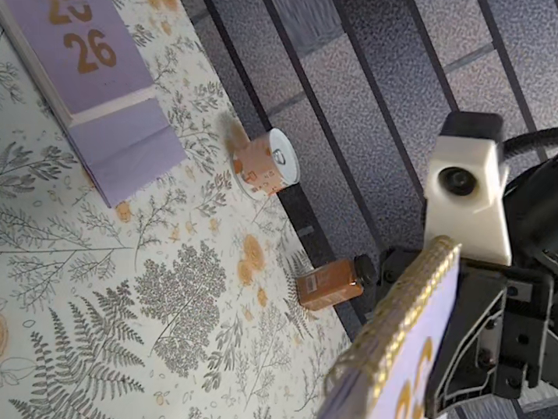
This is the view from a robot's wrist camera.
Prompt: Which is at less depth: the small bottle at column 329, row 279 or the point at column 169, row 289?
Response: The point at column 169, row 289.

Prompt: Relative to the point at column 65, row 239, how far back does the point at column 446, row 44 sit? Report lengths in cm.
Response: 28.3 centimeters.

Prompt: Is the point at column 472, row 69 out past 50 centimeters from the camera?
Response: Yes.

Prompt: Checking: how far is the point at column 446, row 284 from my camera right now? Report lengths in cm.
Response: 22.5 centimeters.

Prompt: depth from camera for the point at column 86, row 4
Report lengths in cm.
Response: 53.5 centimeters.

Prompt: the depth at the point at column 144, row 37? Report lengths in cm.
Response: 63.2 centimeters.

